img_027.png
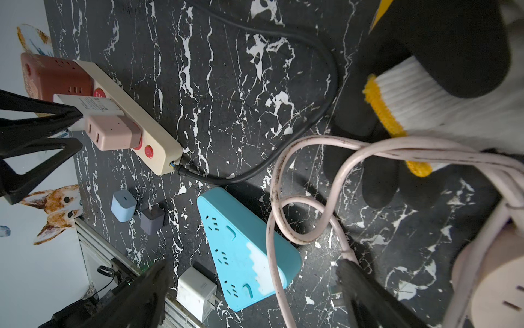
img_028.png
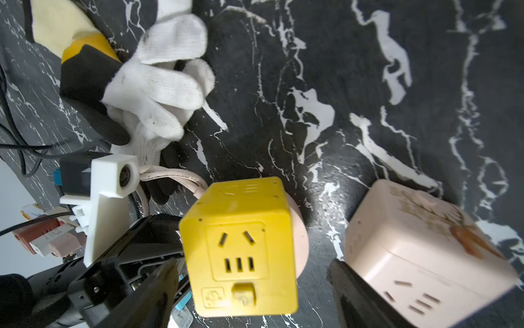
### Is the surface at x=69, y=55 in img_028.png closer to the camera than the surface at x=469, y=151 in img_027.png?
nope

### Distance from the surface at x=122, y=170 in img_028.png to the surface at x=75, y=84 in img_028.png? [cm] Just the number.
13.8

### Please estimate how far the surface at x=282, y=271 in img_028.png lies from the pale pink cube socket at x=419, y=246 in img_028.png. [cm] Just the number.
6.9

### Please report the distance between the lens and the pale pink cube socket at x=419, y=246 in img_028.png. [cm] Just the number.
9.0

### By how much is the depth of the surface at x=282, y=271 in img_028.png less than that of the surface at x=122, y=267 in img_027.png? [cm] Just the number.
35.1

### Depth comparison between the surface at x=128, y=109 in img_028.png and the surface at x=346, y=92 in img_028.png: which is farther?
surface at x=128, y=109 in img_028.png

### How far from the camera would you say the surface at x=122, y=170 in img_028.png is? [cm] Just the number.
15.6

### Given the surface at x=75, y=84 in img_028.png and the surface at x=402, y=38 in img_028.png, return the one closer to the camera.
surface at x=402, y=38 in img_028.png

